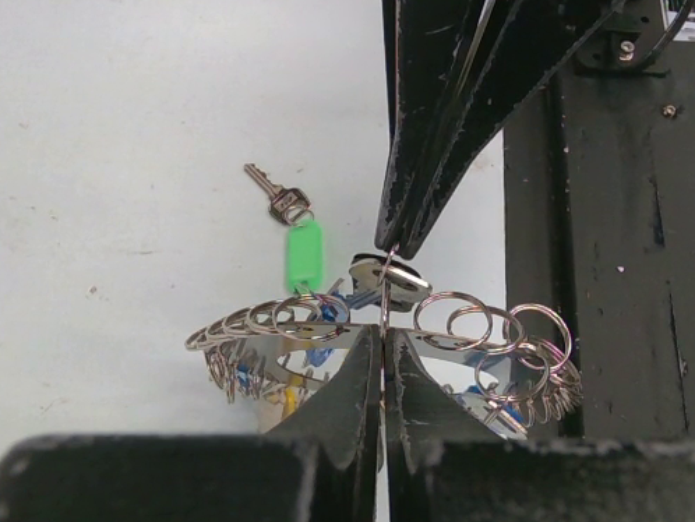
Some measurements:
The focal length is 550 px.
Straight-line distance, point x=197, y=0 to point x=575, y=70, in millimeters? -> 283
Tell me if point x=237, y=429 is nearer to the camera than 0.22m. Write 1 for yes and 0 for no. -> 0
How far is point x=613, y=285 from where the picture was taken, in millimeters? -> 322
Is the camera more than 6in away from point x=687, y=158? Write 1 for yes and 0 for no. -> 1
